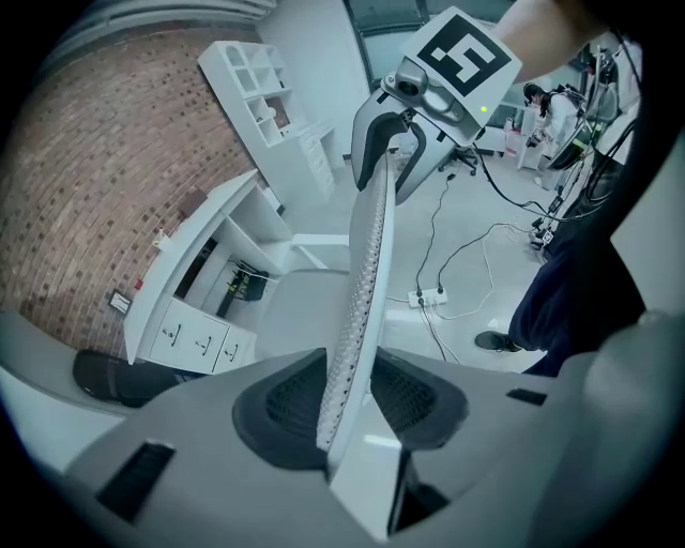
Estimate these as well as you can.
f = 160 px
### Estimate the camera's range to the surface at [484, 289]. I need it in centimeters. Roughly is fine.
About 80 cm.

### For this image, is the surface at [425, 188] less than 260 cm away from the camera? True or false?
True

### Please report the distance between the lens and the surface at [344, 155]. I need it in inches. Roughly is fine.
About 85 in.

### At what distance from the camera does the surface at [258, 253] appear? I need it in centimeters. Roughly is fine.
Close to 104 cm.

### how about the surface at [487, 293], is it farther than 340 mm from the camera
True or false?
True

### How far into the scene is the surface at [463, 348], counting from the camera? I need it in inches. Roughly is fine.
Close to 27 in.

